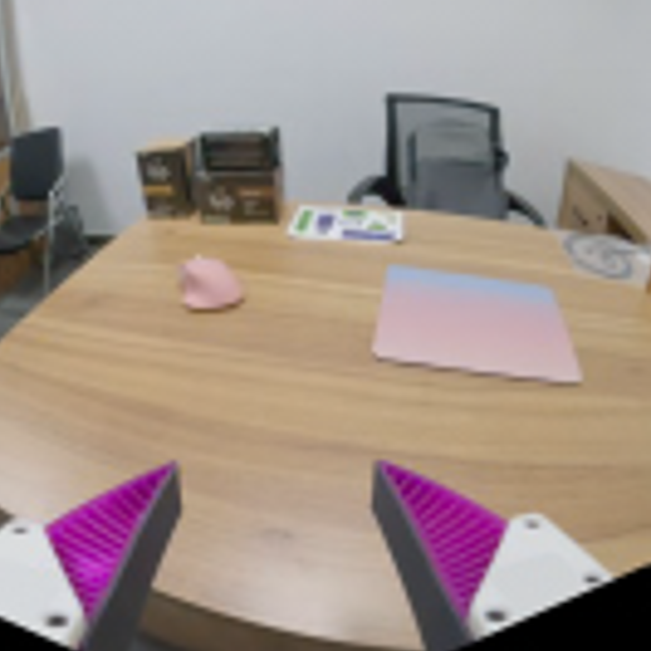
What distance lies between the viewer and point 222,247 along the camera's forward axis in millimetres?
700

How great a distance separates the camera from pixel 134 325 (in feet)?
1.707

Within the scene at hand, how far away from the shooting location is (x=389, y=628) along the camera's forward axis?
0.799 feet

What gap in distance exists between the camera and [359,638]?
9.35 inches

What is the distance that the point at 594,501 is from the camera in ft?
1.021

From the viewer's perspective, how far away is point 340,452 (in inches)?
14.81

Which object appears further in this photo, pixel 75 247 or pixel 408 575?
pixel 75 247

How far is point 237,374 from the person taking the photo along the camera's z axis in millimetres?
456

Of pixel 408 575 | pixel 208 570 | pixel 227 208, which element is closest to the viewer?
pixel 408 575

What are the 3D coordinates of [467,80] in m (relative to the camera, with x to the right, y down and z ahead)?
(0.650, -1.027, 1.553)

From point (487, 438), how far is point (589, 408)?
144 mm

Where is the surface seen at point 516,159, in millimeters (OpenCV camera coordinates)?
(890, -727, 1699)

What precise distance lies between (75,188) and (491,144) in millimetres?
2375

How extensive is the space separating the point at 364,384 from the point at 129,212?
7.623 ft

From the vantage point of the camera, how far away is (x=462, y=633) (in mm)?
65

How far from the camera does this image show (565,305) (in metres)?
0.563

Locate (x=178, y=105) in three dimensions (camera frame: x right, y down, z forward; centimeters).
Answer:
(-71.3, -111.4, 186.8)

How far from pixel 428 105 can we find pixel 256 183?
95.6 cm

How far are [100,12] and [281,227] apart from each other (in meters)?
2.016

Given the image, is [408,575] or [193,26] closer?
[408,575]

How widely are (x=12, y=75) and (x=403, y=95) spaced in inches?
92.31

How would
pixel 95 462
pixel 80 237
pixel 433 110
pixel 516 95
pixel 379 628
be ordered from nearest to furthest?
pixel 379 628 → pixel 95 462 → pixel 433 110 → pixel 516 95 → pixel 80 237

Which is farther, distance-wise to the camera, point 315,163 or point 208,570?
point 315,163
